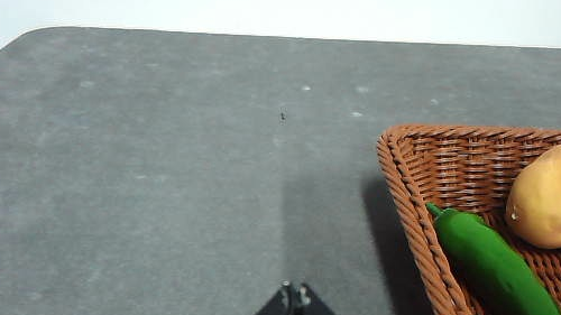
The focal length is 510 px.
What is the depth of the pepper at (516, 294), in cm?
26.4
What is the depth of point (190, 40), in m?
0.690
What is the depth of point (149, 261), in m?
0.315
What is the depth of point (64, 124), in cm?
45.8
